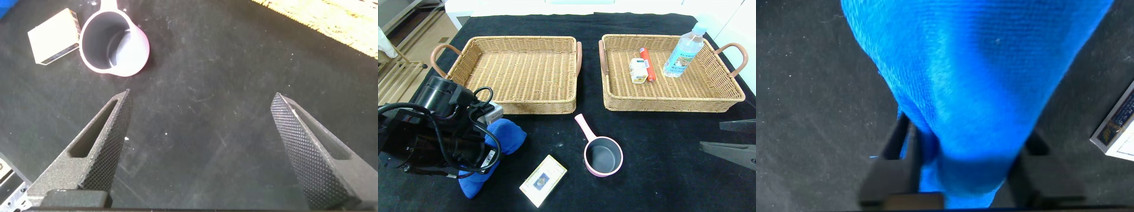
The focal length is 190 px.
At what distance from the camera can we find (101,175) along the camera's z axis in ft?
0.274

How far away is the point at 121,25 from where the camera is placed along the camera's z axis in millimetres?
302

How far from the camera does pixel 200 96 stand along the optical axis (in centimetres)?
27.8

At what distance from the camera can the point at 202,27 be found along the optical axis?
27.8 centimetres

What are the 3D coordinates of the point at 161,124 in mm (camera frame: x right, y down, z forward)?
(-41, 25, 294)

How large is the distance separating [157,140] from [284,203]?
0.195 meters

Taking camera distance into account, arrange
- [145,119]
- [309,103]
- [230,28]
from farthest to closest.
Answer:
[145,119] > [230,28] > [309,103]

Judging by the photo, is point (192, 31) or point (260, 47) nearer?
point (260, 47)

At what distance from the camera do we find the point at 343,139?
0.229 metres

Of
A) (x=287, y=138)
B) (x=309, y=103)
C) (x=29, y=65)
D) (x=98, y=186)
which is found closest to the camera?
(x=98, y=186)

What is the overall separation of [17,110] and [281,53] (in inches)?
18.82

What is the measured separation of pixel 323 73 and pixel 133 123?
27.2 centimetres

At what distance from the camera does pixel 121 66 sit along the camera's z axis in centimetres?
25.8

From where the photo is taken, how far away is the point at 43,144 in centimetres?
35.5

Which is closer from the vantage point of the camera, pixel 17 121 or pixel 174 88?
pixel 174 88

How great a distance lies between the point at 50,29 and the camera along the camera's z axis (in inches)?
13.00

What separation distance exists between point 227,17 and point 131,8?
15.6cm

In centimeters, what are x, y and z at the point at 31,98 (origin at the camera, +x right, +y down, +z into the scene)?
(-29.8, -1.9, 36.2)

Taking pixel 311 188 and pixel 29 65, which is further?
pixel 29 65

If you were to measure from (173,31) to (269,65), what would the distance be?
0.490 ft

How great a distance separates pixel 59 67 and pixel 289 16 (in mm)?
380

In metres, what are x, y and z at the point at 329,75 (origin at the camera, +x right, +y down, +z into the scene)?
(0.174, -0.040, 0.233)

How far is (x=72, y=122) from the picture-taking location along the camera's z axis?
337 millimetres
